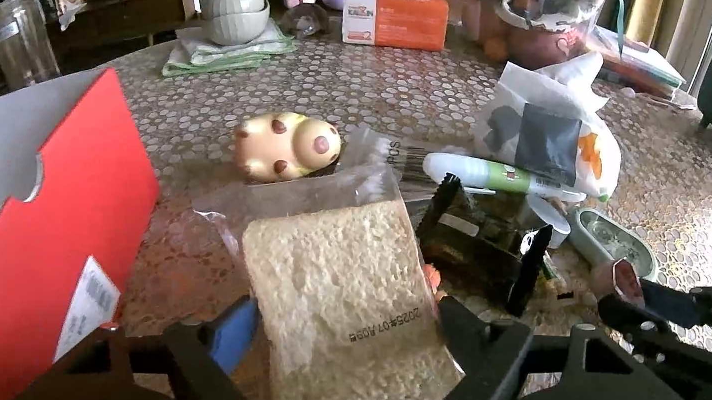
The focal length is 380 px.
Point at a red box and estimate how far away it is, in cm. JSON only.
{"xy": [51, 218], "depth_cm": 13.7}
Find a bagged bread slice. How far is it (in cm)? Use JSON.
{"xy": [346, 280], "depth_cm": 15.1}
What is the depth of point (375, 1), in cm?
40.4
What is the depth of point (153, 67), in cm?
43.4
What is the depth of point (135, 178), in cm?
22.4
